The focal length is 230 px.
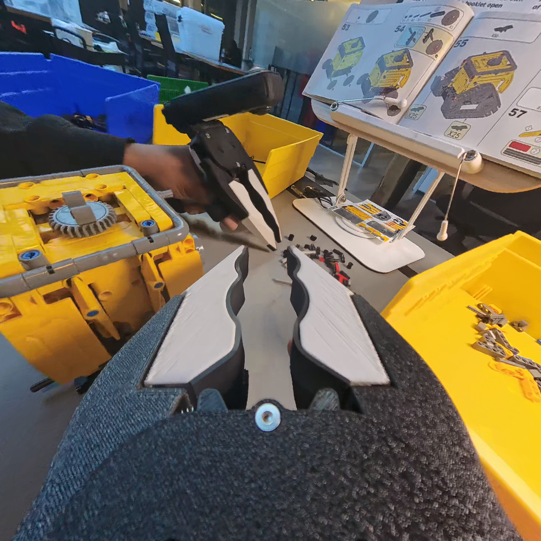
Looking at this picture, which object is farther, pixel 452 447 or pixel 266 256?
pixel 266 256

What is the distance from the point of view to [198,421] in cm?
5.1

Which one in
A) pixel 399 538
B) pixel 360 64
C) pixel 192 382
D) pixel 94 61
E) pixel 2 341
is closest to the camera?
pixel 399 538

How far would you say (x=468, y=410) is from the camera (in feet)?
0.66

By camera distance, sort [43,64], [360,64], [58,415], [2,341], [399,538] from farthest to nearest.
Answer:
[43,64]
[360,64]
[2,341]
[58,415]
[399,538]

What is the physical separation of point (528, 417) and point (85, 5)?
6641mm

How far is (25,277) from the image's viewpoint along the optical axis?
0.291 ft

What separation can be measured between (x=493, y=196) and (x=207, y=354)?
92.97 inches

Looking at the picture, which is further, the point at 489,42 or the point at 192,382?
the point at 489,42

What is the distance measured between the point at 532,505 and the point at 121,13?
668.1 centimetres

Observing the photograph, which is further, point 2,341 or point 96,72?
point 96,72

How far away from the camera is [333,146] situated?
4.49 meters

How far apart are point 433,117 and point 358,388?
13.43 inches

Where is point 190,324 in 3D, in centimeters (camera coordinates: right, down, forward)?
(-2.8, 1.9, 8.0)

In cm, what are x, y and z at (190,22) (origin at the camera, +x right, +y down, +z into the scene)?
(-107.5, -333.2, 305.5)

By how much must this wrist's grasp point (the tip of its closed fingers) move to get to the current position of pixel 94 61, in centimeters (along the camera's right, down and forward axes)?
(-120.3, -141.7, 140.2)

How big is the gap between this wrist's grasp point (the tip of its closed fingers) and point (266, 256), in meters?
0.15

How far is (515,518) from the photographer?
4.74 inches

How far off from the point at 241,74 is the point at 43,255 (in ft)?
11.69

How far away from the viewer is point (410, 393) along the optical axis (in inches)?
2.37

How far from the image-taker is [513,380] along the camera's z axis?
0.766 ft

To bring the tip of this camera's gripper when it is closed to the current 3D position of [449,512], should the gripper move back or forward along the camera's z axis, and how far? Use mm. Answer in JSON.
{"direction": "back", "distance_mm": 114}

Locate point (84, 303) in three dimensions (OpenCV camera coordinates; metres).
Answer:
(-0.088, 0.016, 0.107)

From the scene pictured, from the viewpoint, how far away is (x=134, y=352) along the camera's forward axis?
70 millimetres

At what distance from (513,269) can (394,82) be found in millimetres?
289

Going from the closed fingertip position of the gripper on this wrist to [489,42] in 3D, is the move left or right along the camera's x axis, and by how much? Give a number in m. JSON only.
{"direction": "right", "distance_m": 0.235}

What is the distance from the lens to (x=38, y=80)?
1.447 ft
